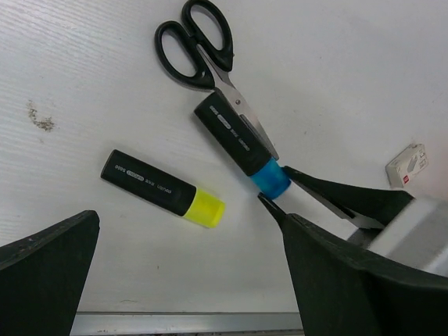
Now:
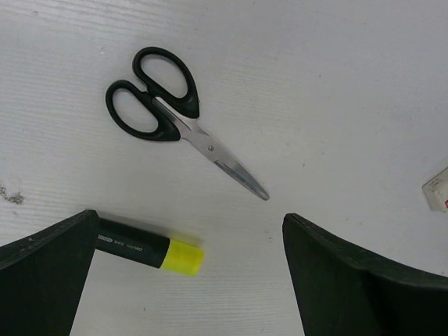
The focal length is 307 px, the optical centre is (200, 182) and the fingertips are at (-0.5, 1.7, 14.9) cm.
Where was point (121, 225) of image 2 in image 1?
[152, 167]
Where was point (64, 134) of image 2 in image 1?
[109, 63]
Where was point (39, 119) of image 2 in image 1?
[88, 44]
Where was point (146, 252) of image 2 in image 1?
[174, 197]
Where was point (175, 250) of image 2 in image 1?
[199, 201]
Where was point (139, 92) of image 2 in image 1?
[187, 36]
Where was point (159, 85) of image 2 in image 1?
[203, 34]
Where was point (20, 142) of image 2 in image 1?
[63, 64]
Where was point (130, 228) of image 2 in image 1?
[159, 171]
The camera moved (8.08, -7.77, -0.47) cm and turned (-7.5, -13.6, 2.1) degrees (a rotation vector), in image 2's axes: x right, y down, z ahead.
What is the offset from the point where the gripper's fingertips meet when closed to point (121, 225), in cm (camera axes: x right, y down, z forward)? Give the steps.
Same point in image 1: (152, 167)
Lens distortion: small
With the camera's turn undone = (152, 167) rotated by (7.5, 13.6, -2.1) degrees = (224, 127)
Shift in x = 224 - 121 = 103 px
Pixels from centre = 224 - 200 = 24 px
Depth = (focal length * move right - pixels from centre * move ahead) / shift = (307 * 8.08 - 24 * (-0.47)) / 103 = (2480.56 - (-11.28)) / 103 = 2491.84 / 103 = 24.2 cm
Right of the camera = (x - centre x) * depth / focal length = (121 - 200) * 24.2 / 307 = -6.2 cm
Down from the camera = (y - centre y) * depth / focal length = (225 - 182) * 24.2 / 307 = 3.4 cm
From the fingertips = (right, down, depth) - fingertips = (-6.2, 3.4, 24.2) - (-0.5, 1.7, 14.9) = (-5.7, 1.7, 9.3) cm
Is that point where the fingertips would close? no
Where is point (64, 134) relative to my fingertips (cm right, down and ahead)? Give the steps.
Same point in image 1: (109, 63)
Lens distortion: small
With the camera's turn undone = (109, 63) rotated by (7.5, 13.6, -2.1) degrees = (176, 23)
Shift in x = 176 - 64 = 112 px
Pixels from centre = 176 - 200 = -24 px
Depth = (focal length * move right - pixels from centre * move ahead) / shift = (307 * 8.08 - (-24) * (-0.47)) / 112 = (2480.56 - 11.28) / 112 = 2469.28 / 112 = 22.0 cm
Right of the camera ~ -9.9 cm
Down from the camera ~ -3.6 cm
From the fingertips = (right, down, depth) - fingertips = (-9.9, -3.6, 22.0) - (-0.5, 1.7, 14.9) = (-9.4, -5.3, 7.1) cm
Is that point where the fingertips would close? no
